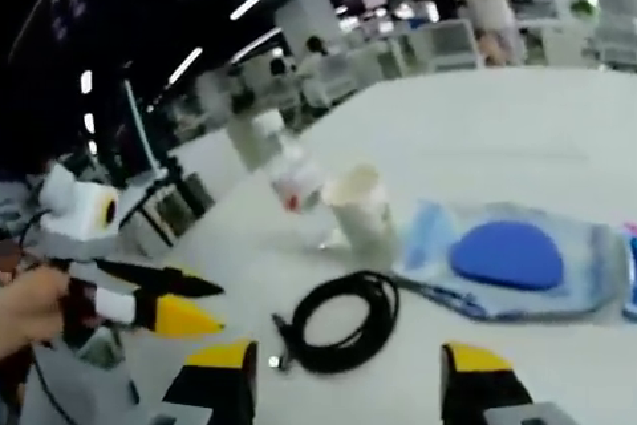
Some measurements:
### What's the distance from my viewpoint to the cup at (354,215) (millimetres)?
274 millimetres.

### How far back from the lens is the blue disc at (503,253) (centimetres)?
22.6 centimetres.

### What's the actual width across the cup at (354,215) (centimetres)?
5.5 centimetres.

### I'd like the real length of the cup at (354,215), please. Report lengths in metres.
0.089 metres.

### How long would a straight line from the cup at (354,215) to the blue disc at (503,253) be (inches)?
5.8 inches.

